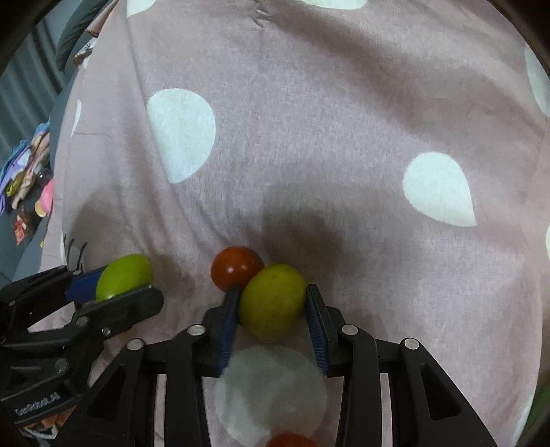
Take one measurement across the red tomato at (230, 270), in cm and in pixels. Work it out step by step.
Physical size ≈ 3.3 cm
Edge pixels: (216, 287), (251, 249)
Apparent size = √((251 - 216)² + (287 - 249)²) = 52 px
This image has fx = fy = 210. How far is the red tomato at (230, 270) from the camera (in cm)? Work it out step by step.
Depth = focal length × physical size / apparent size = 210 × 3.3 / 52 = 13.3 cm
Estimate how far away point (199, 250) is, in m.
0.150
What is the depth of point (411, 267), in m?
0.098
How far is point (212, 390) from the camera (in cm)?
10.3
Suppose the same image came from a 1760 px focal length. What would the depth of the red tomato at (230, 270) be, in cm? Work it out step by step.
Depth = focal length × physical size / apparent size = 1760 × 3.3 / 52 = 111.7 cm
